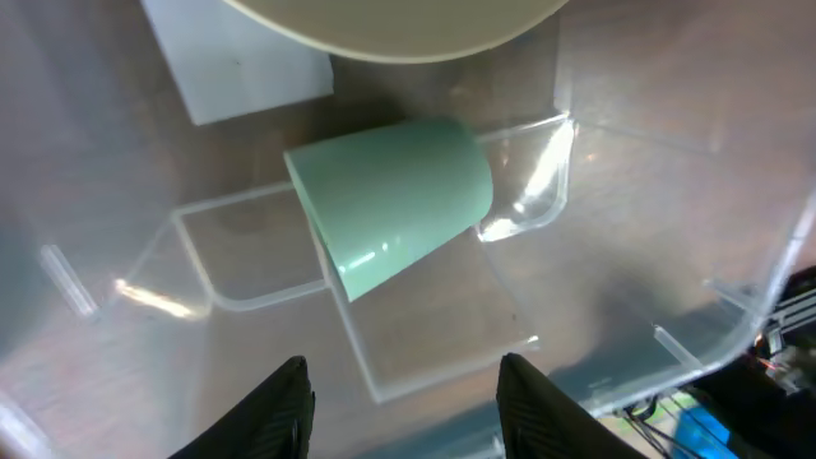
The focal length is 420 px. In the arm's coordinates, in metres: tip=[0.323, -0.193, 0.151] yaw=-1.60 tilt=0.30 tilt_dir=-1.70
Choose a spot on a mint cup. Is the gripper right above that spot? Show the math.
Mint cup: pixel (392, 182)
Going straight down, the gripper lands at: (343, 209)
Gap right in the picture ≈ 0.024 m
Gap up in the picture ≈ 0.007 m
Picture right, in the arm's axes = (cos(yaw), sin(yaw)) = (cos(-1.60), sin(-1.60)) = (-0.029, -1.000)
Picture up, in the arm's axes = (-sin(yaw), cos(yaw)) = (1.000, -0.029)
Move = gap right × picture right + gap up × picture up = 0.024 × (-0.029, -1.000) + 0.007 × (1.000, -0.029) = (0.006, -0.024) m
Target = tip + move = (0.323, -0.193) + (0.006, -0.024) = (0.329, -0.217) m
Length of the move = √(0.006² + (-0.024)²) = 0.025 m
Lined up (within 0.02 m)? 0.025 ≥ 0.02, so no
